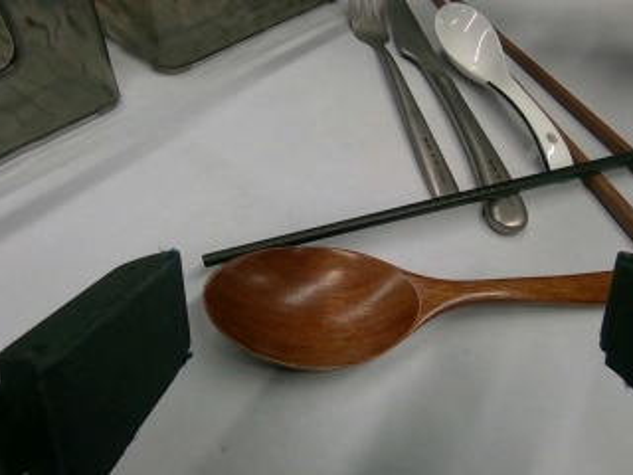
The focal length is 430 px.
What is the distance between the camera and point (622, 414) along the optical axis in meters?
0.13

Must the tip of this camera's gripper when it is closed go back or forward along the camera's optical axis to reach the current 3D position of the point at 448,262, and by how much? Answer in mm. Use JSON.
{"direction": "forward", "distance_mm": 50}

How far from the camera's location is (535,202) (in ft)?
0.62

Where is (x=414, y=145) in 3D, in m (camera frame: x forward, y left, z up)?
(0.201, -0.047, 0.044)

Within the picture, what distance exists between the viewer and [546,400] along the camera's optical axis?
0.430ft

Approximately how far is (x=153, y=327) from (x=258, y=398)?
61 mm

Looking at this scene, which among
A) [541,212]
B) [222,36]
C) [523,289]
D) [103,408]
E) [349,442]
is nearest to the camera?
[103,408]

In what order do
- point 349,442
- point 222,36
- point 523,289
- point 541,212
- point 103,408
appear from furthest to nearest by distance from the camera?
point 222,36
point 541,212
point 523,289
point 349,442
point 103,408

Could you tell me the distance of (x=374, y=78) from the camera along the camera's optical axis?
23.7 cm

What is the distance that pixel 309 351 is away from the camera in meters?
0.12

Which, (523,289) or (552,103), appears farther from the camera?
(552,103)

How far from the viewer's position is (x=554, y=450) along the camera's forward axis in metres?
0.12

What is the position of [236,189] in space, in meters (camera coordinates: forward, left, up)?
(0.176, 0.032, 0.019)

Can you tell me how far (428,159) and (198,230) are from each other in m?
0.10

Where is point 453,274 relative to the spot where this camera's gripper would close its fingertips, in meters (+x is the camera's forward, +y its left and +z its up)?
(0.047, -0.032, -0.006)

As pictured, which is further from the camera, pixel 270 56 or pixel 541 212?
pixel 270 56

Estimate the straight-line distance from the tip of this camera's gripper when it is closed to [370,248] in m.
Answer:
0.05

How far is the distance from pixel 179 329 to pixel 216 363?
0.05 m

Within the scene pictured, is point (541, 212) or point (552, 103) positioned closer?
point (541, 212)

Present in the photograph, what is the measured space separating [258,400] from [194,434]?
18mm

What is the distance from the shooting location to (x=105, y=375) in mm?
65

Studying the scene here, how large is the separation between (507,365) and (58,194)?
0.559 feet

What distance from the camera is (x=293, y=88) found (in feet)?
0.73

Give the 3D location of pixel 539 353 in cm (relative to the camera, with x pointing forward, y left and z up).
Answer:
(14.1, -7.7, -4.0)

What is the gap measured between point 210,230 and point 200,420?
0.220 ft

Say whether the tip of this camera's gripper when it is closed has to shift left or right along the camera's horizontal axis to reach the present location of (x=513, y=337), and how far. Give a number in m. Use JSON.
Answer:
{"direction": "right", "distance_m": 0.049}

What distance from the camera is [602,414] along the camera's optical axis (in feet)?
0.42
